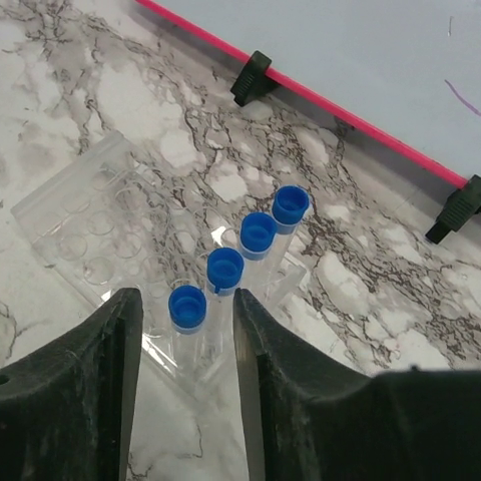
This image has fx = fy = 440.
If you packed items into a bag while scanning the picture left to right, would the blue cap at 185,303 go in after the lid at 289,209?
A) yes
B) no
Answer: B
If this photo were flipped top-to-bottom, would the blue cap at 185,303 appear to the left or right of the lid?
A) right
B) left
Answer: B
